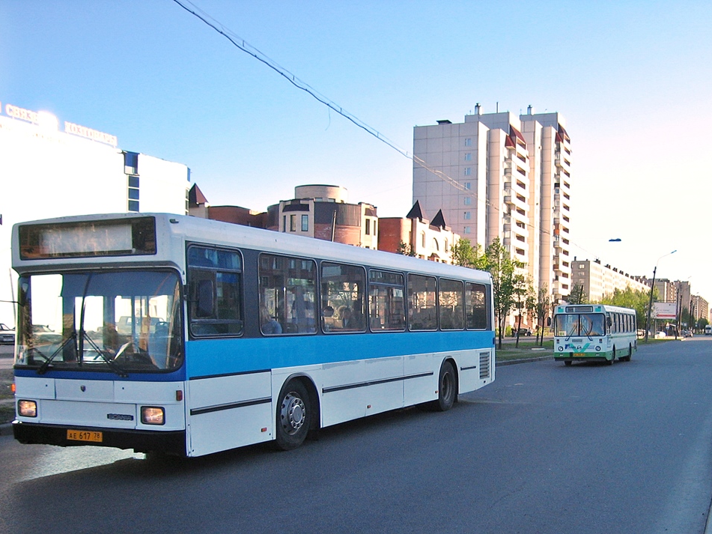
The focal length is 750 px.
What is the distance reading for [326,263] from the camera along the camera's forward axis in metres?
10.6

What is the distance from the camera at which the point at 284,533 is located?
19.5ft

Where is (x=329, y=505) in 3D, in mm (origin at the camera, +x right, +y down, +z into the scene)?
(-249, 2202, 6896)

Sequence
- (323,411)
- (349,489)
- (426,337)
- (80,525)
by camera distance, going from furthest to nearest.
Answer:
(426,337), (323,411), (349,489), (80,525)

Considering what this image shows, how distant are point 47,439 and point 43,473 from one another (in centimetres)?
46

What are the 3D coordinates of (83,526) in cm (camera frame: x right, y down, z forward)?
(-222, 211, 606)

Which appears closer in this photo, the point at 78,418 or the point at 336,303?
the point at 78,418

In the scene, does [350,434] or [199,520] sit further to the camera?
[350,434]

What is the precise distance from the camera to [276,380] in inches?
365

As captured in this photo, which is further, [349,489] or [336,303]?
[336,303]

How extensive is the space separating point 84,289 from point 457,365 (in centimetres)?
878

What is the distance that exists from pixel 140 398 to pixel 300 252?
3.15 metres

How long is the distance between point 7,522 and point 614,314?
101 feet

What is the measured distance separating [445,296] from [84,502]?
29.1 feet

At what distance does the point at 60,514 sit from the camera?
6.42m

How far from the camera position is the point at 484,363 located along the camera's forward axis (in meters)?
16.4

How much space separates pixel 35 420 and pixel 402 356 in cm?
624

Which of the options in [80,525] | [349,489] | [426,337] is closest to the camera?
[80,525]

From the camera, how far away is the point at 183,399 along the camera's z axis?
765 cm

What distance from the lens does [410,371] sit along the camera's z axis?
1295 centimetres

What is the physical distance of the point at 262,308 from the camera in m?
9.15

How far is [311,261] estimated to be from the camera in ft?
33.6

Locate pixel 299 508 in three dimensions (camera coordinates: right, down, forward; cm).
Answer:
(-51, 218, 673)
